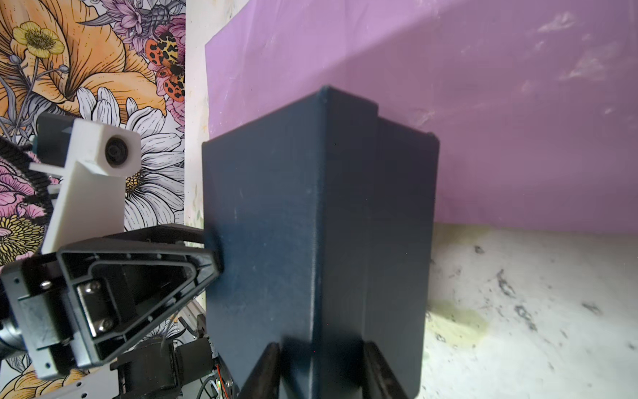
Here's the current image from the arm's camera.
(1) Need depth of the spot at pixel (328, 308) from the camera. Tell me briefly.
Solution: Maybe 2.9 inches.
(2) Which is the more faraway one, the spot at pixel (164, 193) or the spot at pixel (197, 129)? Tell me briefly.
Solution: My answer is the spot at pixel (164, 193).
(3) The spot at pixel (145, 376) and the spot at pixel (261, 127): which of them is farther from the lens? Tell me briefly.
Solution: The more distant is the spot at pixel (145, 376).
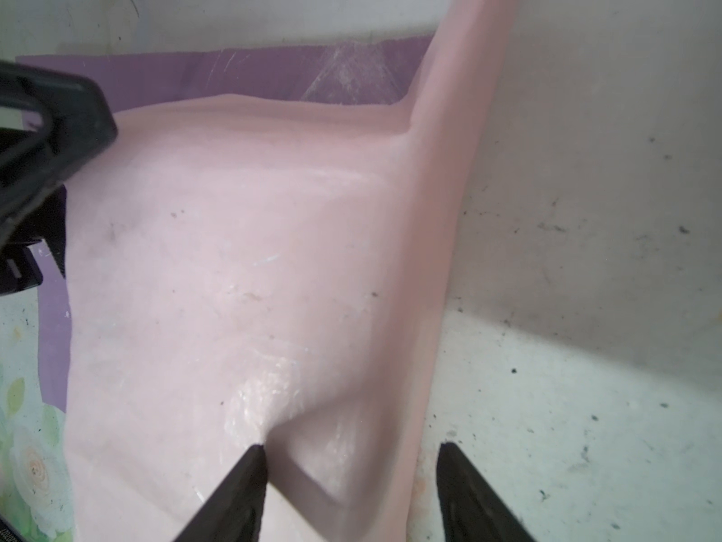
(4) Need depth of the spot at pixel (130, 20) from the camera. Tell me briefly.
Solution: Maybe 8.1 inches.
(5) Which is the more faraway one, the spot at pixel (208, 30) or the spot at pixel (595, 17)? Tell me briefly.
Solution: My answer is the spot at pixel (208, 30).
